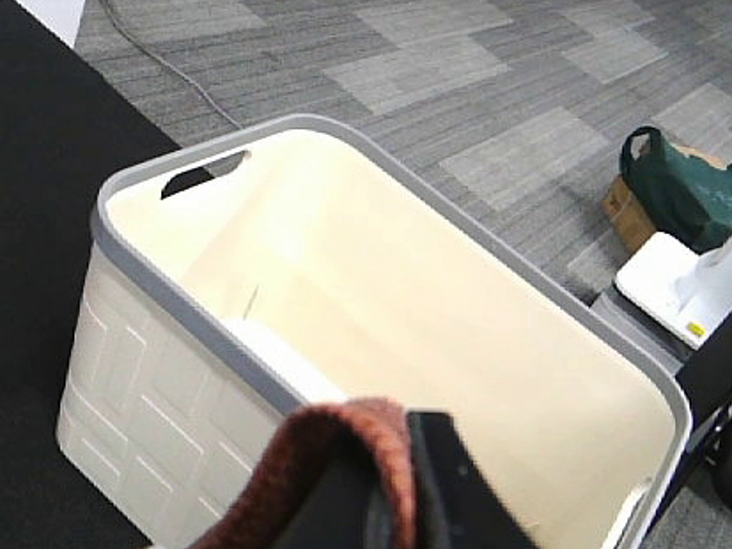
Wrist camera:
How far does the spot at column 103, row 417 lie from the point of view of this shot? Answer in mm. About 566 mm from the camera.
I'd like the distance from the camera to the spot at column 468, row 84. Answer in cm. It's roughly 312.5 cm from the lens.
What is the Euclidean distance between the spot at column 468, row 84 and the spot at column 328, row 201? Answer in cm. The distance is about 253.1 cm.
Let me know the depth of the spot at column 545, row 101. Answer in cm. I'd estimate 327.0 cm.
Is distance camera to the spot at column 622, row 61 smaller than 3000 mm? nope
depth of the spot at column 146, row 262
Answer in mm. Roughly 484 mm from the viewpoint.
